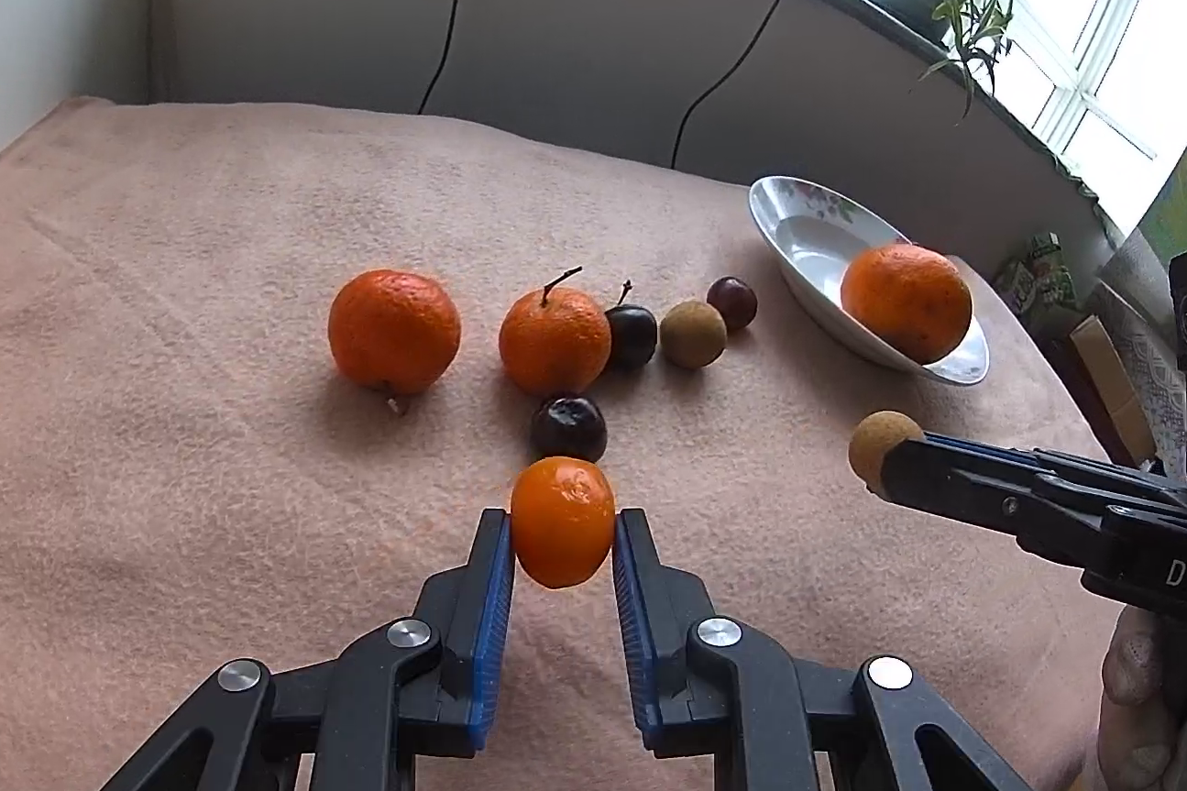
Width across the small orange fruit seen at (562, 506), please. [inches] 0.8in.
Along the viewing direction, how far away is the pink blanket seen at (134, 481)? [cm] 12.1cm.
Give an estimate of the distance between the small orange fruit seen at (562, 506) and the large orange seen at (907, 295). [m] 0.207m.
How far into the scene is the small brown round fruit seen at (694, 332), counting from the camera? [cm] 21.1cm.
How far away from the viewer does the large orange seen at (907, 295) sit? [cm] 22.6cm.
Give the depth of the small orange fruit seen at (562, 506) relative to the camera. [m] 0.113m.
